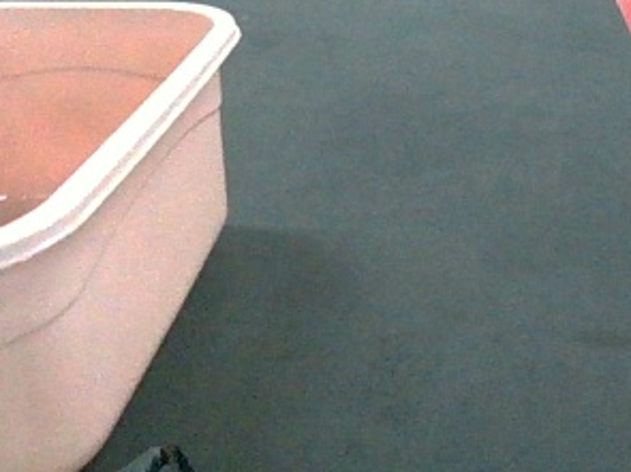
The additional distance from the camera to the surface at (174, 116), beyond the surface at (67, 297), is 2.6in.
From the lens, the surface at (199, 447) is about 16.8in away.
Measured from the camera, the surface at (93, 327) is 15.1in away.
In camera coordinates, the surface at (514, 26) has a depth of 41.6in.
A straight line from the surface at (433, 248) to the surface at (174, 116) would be 8.9in long.
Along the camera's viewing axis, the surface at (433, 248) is 23.0in out.
